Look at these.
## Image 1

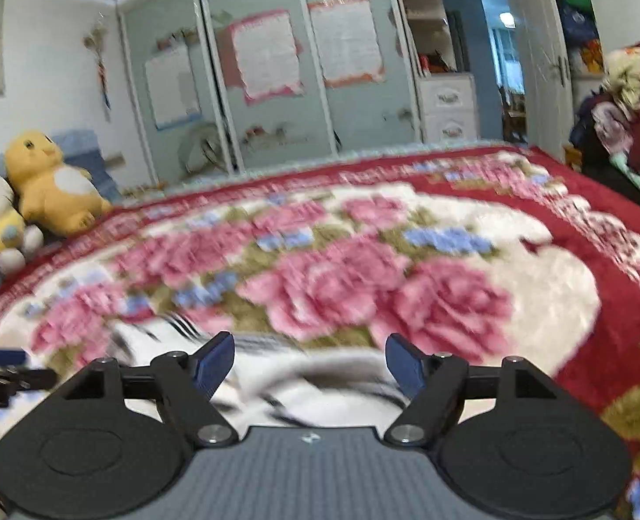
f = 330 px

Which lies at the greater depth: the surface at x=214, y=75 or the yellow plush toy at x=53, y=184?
surface at x=214, y=75

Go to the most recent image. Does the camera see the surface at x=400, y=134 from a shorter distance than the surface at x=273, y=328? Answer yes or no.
no

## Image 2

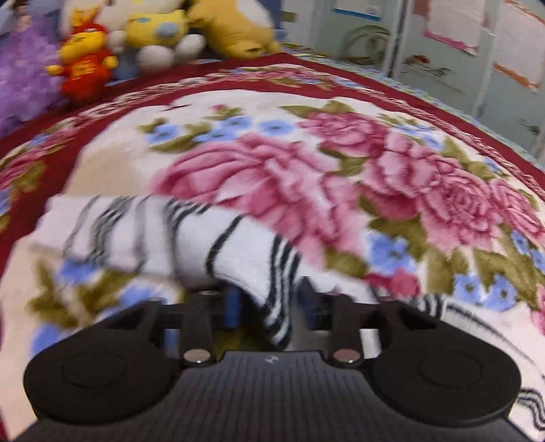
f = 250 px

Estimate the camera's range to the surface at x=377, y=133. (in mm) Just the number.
437

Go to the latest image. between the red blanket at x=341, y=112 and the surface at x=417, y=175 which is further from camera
red blanket at x=341, y=112

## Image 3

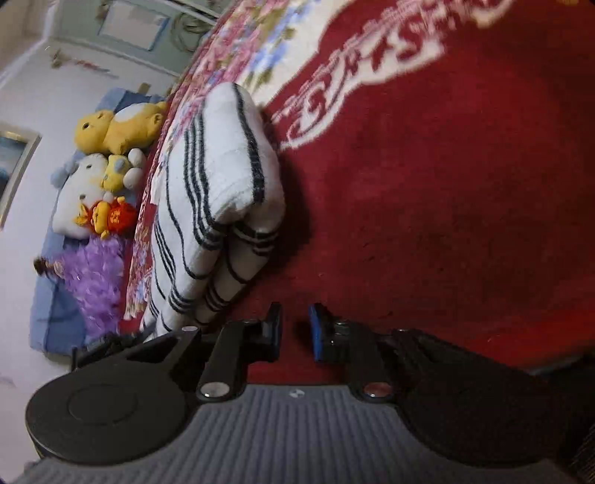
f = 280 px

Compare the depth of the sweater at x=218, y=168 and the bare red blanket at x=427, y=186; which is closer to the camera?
bare red blanket

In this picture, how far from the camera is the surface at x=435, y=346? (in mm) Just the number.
73

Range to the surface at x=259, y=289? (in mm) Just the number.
220

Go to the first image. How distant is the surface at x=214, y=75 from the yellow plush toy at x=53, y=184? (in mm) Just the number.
1442

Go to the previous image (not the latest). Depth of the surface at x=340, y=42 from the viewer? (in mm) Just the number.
1729

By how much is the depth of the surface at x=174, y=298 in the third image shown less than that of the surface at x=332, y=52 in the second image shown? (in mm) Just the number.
1612

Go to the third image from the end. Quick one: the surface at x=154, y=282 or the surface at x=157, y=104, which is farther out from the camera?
surface at x=157, y=104

